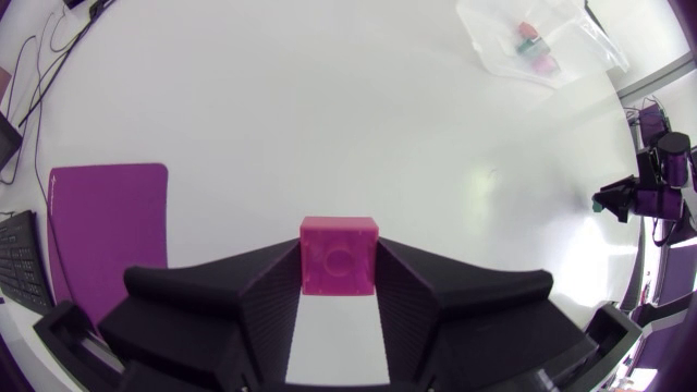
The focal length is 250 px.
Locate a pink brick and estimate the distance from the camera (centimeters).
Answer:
[340, 256], 9.9 centimeters

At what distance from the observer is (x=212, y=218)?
0.198m

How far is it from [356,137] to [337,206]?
0.218ft

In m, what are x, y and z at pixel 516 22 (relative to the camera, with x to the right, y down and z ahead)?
(0.363, -0.316, 0.327)

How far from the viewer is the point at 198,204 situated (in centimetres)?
19.8

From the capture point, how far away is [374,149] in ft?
0.751

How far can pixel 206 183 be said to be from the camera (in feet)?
0.662

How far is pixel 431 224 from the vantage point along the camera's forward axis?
22.4 cm

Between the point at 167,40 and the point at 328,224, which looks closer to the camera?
the point at 328,224

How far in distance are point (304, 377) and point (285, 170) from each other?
8.05 inches

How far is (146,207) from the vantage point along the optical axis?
0.611ft

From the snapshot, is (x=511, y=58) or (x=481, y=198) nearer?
(x=481, y=198)

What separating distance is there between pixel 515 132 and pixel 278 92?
0.298 meters

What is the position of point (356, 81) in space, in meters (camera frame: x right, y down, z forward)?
(0.019, -0.099, 0.240)

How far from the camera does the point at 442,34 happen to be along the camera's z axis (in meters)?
0.275

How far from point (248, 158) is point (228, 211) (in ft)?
0.168

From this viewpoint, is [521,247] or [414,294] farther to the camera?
[521,247]

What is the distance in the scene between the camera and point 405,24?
267mm
